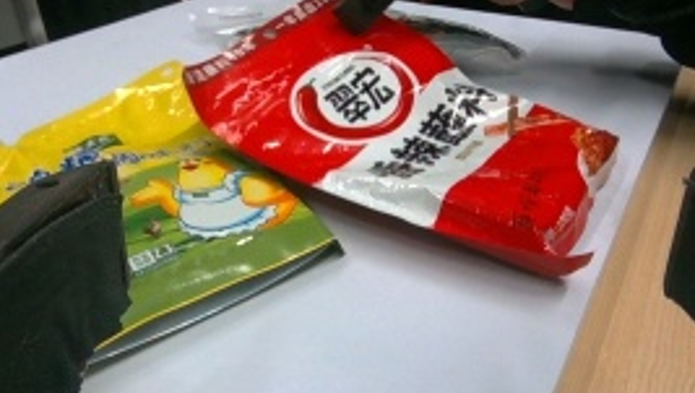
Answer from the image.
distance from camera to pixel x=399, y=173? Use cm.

26.7 cm

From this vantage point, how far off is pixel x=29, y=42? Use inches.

66.5 in

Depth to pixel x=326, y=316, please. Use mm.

225 mm

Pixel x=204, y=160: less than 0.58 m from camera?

yep

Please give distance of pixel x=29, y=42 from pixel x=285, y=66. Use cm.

171.5 cm

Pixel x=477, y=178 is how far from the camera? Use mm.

262 mm

